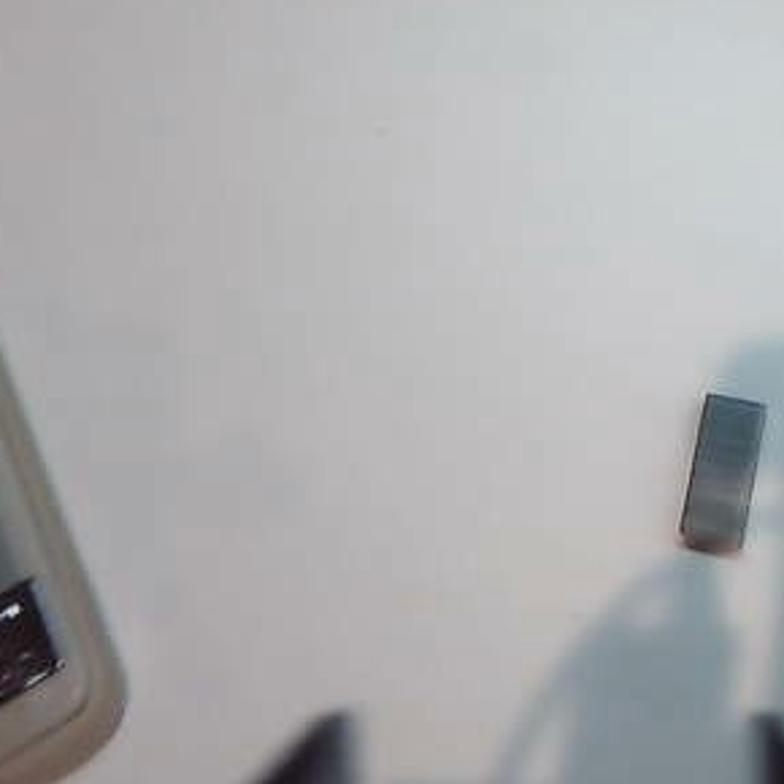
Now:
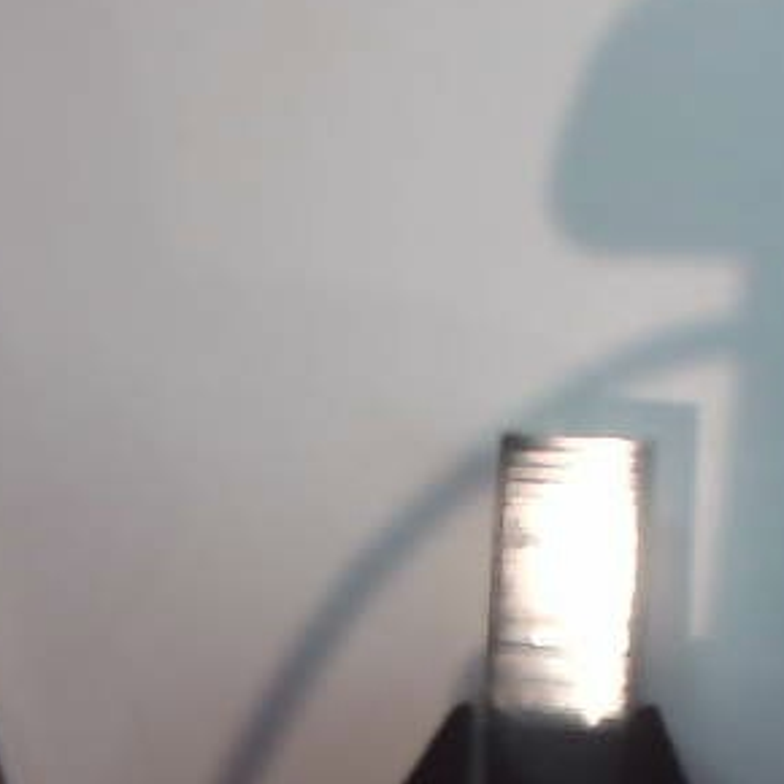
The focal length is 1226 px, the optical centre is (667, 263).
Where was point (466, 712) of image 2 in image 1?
on the gripper
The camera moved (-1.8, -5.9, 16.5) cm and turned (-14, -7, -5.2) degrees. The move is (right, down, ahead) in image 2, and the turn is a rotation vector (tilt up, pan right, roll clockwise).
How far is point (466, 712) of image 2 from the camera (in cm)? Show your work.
In image 1: it moves with the camera, so can't triangulate
Estimated depth ~ 9.5 cm
